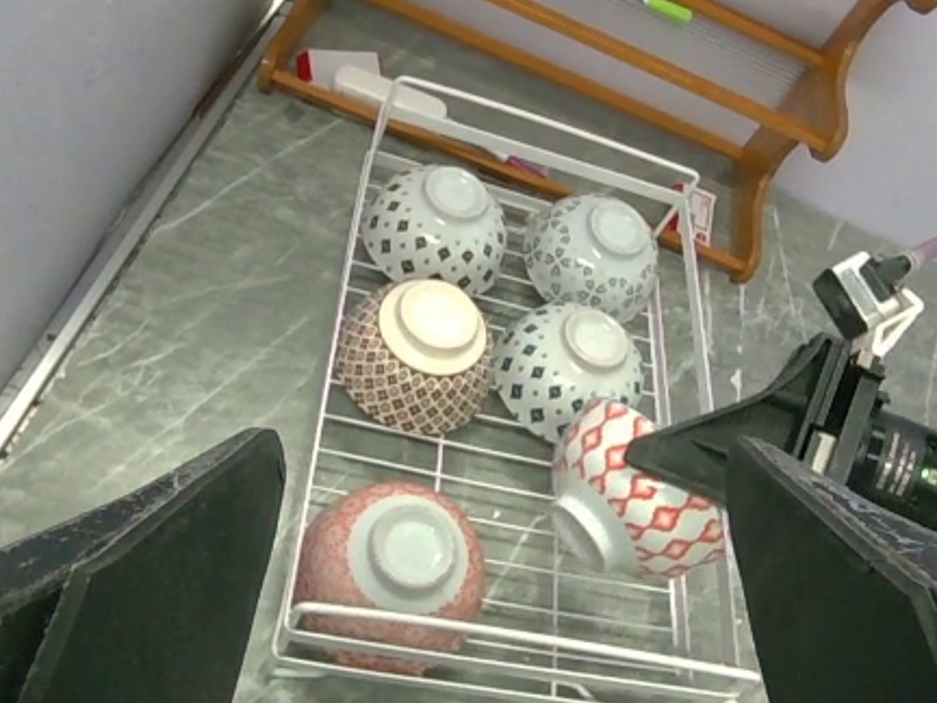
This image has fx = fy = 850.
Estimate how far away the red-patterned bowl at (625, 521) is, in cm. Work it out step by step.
Actual size ≈ 9.8 cm
Edges: (566, 429), (677, 574)
Apparent size = √((677 − 566)² + (574 − 429)²) = 183 px
Depth = focal length × actual size ÷ apparent size = 850 × 9.8 ÷ 183 = 45.5 cm
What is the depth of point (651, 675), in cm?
59.0
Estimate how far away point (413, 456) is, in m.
0.62
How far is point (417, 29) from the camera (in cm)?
86.3
